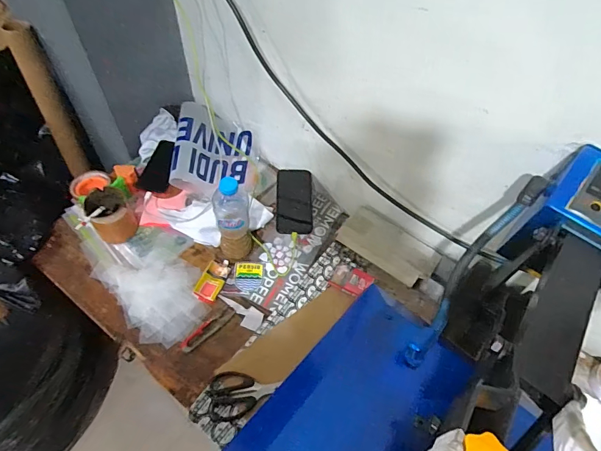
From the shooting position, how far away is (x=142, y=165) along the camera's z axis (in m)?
0.958

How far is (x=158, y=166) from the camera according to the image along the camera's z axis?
90.9cm

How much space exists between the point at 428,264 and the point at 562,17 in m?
0.458

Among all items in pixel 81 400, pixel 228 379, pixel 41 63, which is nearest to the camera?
pixel 228 379

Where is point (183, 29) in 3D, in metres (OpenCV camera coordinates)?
(-0.272, -0.457, 0.919)

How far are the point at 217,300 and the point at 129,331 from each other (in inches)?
6.87

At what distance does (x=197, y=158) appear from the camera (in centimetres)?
91.8

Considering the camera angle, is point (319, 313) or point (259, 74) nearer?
point (319, 313)

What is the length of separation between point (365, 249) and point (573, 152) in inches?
15.33

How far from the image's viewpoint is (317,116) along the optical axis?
78.4 cm

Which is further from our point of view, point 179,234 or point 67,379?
point 67,379

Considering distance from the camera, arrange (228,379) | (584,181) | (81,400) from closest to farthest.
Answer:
(584,181) < (228,379) < (81,400)

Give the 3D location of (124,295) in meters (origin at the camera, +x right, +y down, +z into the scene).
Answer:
(-0.354, 0.141, 0.792)

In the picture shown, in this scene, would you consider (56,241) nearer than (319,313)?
No

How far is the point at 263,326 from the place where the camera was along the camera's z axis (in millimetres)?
729

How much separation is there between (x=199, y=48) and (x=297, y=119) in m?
0.287

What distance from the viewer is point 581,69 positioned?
0.471 metres

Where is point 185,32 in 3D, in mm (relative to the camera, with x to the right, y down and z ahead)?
(-269, -451, 922)

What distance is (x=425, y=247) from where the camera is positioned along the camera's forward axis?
0.798m

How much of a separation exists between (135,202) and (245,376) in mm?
482

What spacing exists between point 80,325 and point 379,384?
79.8 cm

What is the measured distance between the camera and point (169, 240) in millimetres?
866

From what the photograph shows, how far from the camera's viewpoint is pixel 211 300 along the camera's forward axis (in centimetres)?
79.1
